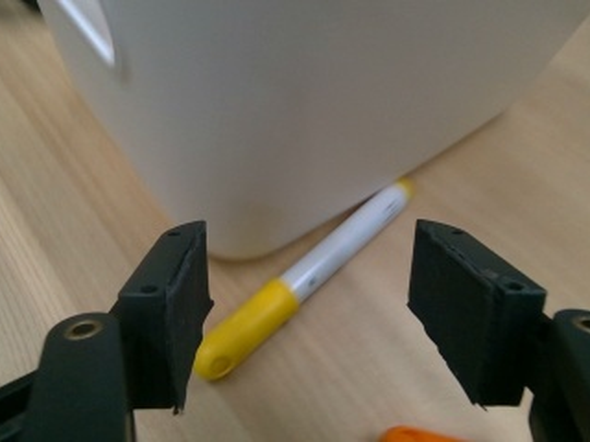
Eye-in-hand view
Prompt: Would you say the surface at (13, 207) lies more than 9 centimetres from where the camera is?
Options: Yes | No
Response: Yes

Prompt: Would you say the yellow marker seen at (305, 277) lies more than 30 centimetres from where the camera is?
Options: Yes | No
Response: No

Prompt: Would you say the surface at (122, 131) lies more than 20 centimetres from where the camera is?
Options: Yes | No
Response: No

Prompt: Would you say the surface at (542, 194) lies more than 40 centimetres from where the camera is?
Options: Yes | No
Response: No

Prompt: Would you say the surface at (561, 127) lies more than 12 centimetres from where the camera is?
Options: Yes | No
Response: Yes

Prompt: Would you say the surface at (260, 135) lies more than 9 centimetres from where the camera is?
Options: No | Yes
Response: Yes

